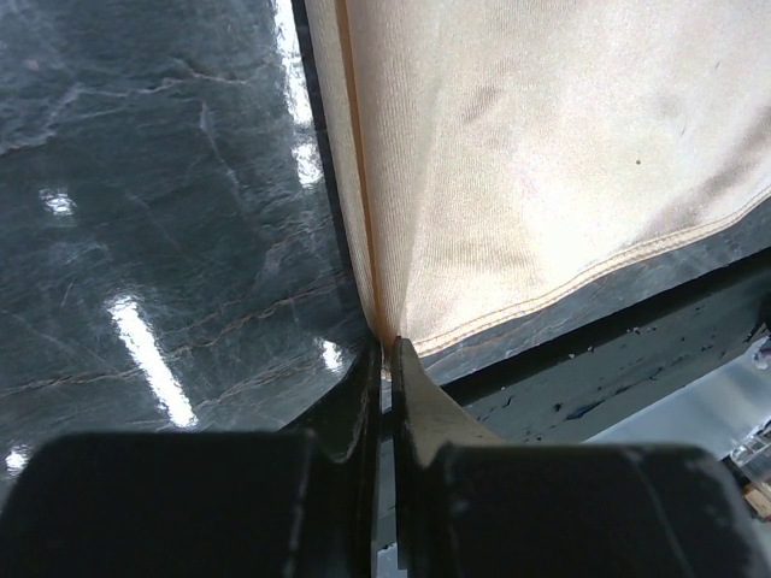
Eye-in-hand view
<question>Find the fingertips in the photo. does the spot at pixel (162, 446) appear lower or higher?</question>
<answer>In the photo, the spot at pixel (162, 446) appears lower than the fingertips.</answer>
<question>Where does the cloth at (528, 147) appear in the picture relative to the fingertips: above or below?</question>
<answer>The cloth at (528, 147) appears above the fingertips in the picture.</answer>
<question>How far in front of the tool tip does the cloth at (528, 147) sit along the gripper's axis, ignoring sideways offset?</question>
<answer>1.1 in.</answer>
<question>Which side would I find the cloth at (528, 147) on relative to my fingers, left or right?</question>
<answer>The cloth at (528, 147)? right.</answer>
